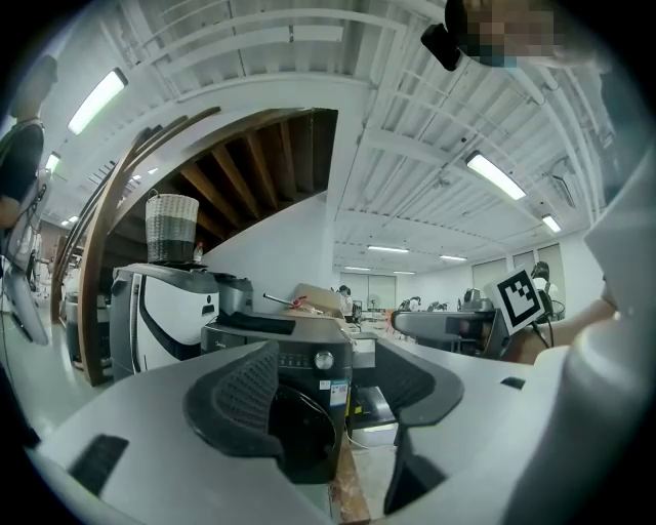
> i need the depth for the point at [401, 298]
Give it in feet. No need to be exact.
19 ft
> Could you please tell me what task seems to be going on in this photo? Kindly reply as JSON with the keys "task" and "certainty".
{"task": "A gripper is being held or moved in front of a dark front-loading laundry machine, possibly to do a laundry-related task", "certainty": "low"}
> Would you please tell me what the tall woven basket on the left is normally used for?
A basket like that is normally used for holding laundry or storing household items.
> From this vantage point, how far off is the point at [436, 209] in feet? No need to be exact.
8 ft
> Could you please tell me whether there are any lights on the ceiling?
Yes, there are several bright lights on the ceiling.
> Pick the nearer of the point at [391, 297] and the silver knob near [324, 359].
the silver knob near [324, 359]
